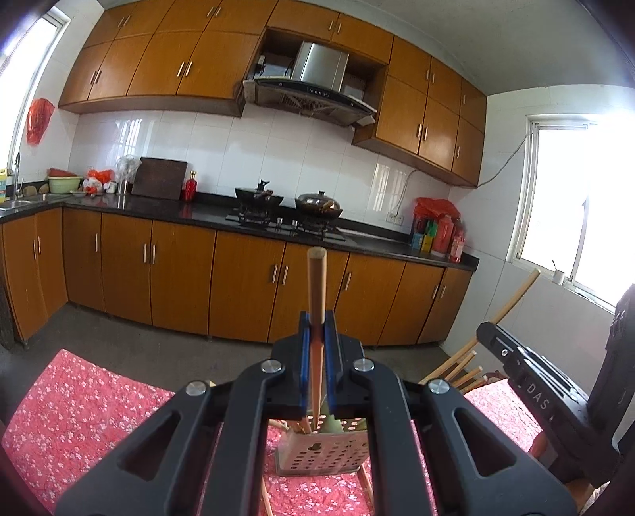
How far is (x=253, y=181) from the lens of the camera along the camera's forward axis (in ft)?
5.638

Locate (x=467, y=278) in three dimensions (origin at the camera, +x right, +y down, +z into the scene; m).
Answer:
(1.272, 0.162, 1.770)

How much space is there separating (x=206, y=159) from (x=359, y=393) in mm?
1900

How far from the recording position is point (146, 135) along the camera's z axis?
1.389 meters

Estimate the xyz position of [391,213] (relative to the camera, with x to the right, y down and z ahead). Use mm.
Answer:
(660, -403, 2070)

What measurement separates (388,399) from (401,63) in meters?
2.074

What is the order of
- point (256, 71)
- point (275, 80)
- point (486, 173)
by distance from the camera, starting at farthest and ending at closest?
point (486, 173) → point (256, 71) → point (275, 80)

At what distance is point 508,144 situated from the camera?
1426mm

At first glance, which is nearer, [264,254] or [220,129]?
[264,254]

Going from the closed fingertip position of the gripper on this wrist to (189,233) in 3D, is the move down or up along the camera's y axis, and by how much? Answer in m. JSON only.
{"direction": "up", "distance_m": 0.172}

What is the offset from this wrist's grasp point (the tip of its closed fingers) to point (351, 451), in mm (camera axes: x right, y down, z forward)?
(46, 216, 112)

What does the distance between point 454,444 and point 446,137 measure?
211.5 centimetres

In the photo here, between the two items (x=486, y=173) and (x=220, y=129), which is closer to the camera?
(x=220, y=129)

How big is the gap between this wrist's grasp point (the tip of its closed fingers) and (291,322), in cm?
141.6

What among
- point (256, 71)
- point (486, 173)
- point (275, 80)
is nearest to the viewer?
point (275, 80)

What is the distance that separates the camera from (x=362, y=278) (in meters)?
1.513

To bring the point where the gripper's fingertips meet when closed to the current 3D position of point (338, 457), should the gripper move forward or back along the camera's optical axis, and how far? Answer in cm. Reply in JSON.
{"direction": "forward", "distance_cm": 11.6}

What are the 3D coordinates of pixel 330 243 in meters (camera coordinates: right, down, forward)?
(0.079, -0.092, 1.391)

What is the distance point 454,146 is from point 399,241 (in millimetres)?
994

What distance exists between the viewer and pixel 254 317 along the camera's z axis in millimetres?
1420

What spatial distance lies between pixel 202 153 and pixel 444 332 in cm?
249.1

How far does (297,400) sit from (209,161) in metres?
1.886

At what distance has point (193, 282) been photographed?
1.260 m

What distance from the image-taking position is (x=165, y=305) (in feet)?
4.116

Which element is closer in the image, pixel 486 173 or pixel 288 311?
pixel 288 311

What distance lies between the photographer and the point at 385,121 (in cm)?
145.0

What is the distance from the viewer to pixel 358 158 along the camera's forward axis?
1.864m
